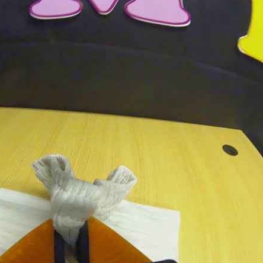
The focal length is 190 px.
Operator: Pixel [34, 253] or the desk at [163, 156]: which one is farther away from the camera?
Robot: The desk at [163, 156].
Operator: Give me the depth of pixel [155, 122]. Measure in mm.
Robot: 545 mm.
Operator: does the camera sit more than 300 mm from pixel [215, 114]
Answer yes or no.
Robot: Yes.
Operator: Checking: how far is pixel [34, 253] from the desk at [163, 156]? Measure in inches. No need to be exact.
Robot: 13 in.
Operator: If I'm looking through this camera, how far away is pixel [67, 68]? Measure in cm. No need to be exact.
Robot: 42 cm.
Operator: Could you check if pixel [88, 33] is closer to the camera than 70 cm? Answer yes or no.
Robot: Yes.
